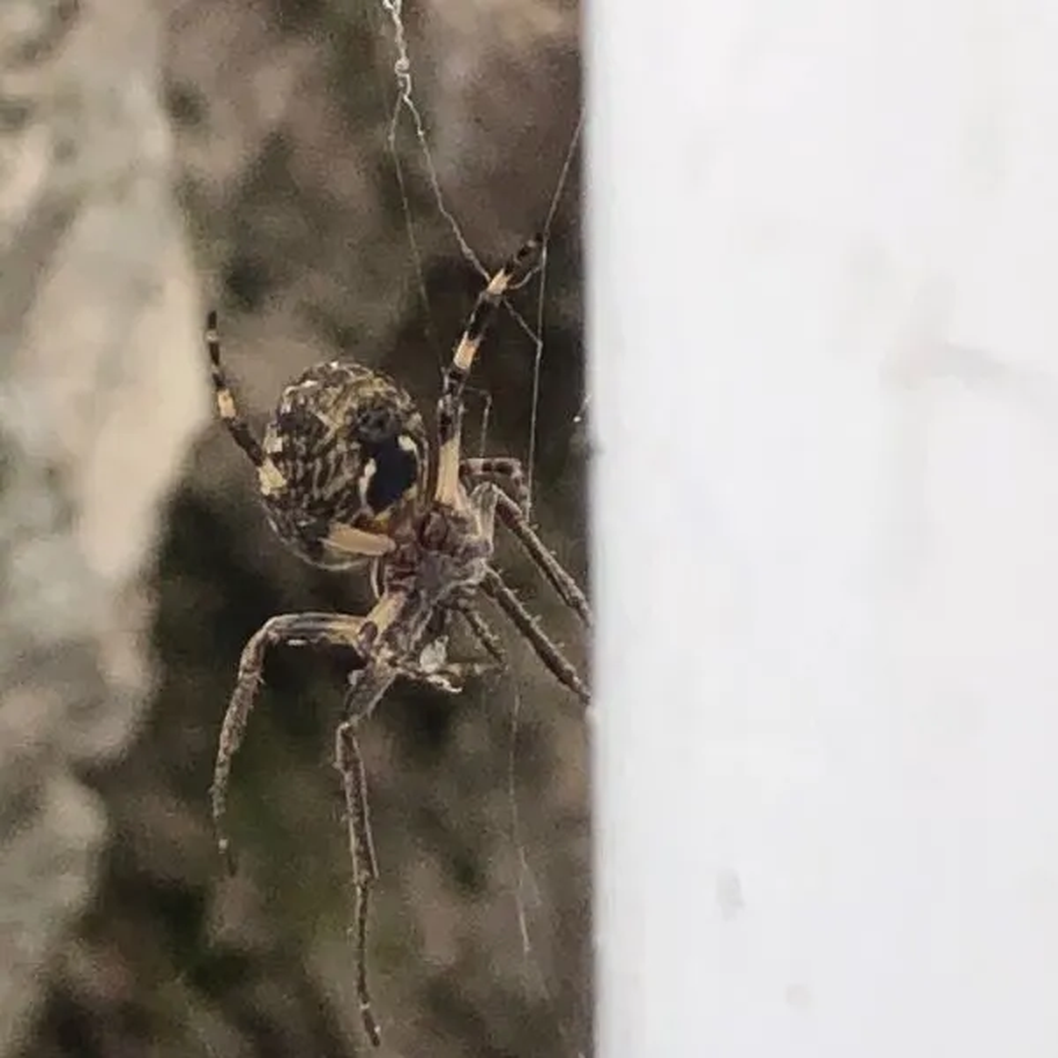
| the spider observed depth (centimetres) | 13.3 |
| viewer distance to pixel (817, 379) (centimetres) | 12.7 |
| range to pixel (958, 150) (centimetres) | 12.0 |
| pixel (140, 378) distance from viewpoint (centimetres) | 13.1 |
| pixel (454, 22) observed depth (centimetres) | 12.9 |
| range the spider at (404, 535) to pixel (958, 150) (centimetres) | 3.3 |
